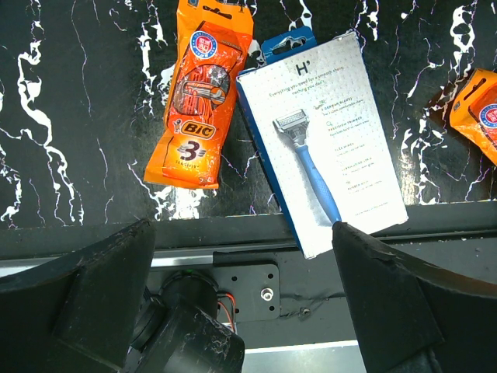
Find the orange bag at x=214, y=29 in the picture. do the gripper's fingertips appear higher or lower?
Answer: In the picture, the gripper's fingertips appear lower than the orange bag at x=214, y=29.
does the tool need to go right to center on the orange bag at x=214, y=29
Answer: nope
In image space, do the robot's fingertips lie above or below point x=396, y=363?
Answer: In the image, the robot's fingertips are above point x=396, y=363.
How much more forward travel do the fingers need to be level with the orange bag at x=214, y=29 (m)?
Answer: 0.209 m along the approach axis.
